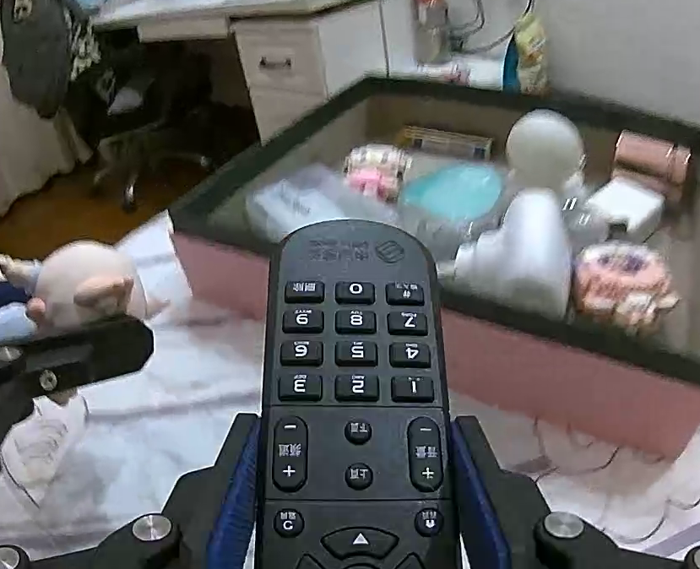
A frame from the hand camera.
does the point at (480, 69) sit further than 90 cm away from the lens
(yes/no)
yes
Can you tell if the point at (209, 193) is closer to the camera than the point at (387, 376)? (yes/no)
no
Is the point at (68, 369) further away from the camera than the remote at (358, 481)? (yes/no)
yes
